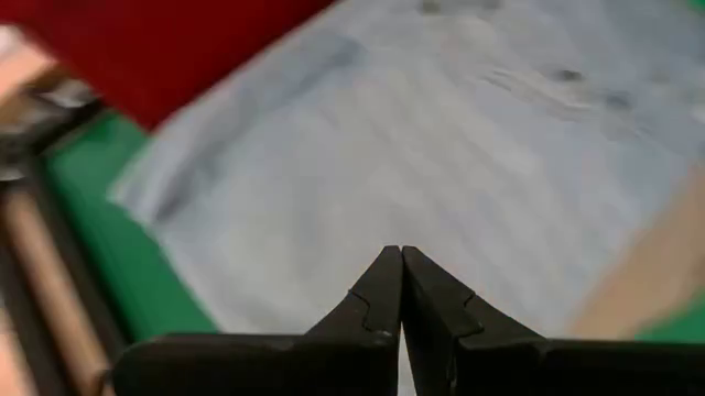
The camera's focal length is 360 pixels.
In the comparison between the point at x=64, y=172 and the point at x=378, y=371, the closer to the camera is the point at x=378, y=371.
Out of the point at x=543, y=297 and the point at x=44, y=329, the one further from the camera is the point at x=44, y=329.
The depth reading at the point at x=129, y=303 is 11.8in.
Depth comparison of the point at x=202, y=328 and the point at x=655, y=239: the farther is the point at x=202, y=328.
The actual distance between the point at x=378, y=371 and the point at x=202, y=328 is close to 11.5in.
